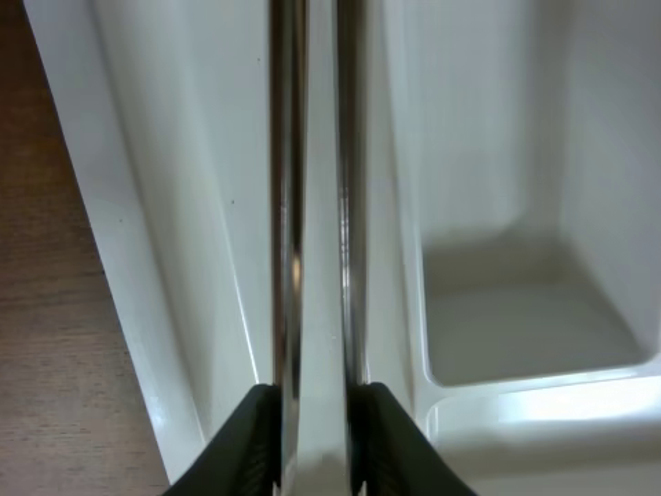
Operator: Estimate the distance between the camera and the spot at (534, 35). Measure in cm.
Robot: Roughly 16.0 centimetres.
Operator: The spot at (156, 294): less than 10 centimetres from camera? Yes or no?
Robot: No.
Operator: Is distance camera to the spot at (496, 217) smaller than 8 centimetres? Yes or no?
Robot: No.
